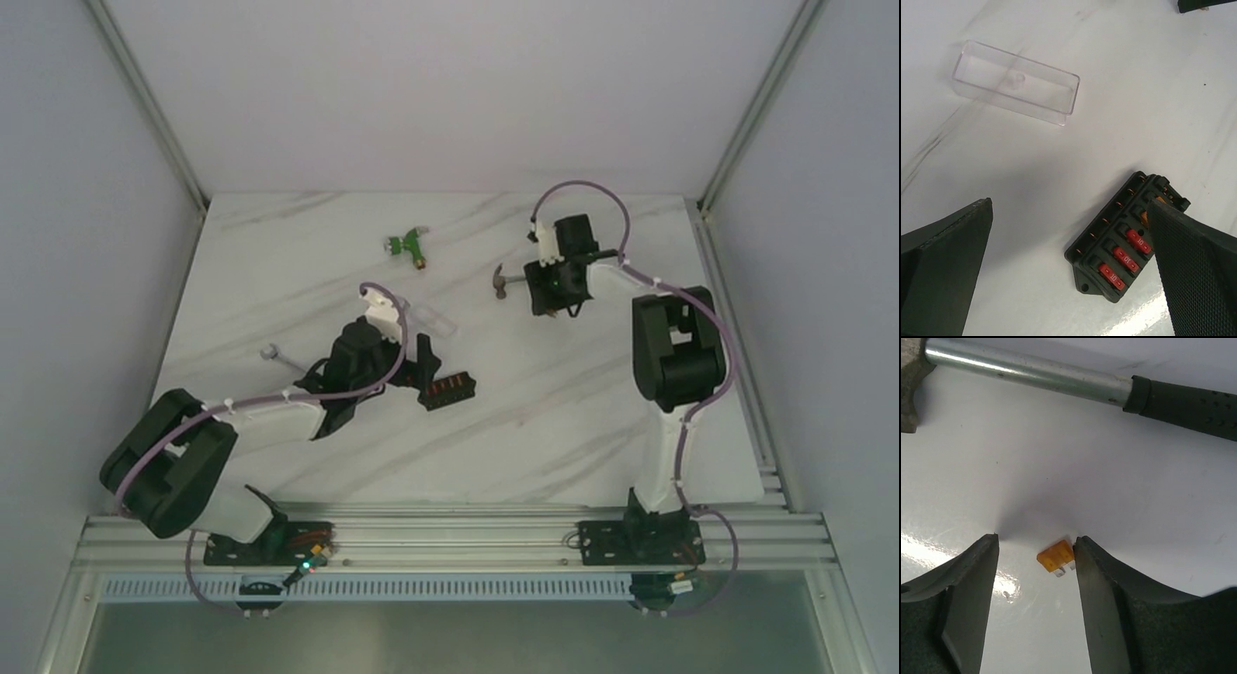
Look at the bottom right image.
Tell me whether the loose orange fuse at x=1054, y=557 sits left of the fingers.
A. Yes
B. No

B

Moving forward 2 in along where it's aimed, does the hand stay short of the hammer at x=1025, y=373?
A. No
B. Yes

A

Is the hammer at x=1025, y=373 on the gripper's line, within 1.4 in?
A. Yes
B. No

B

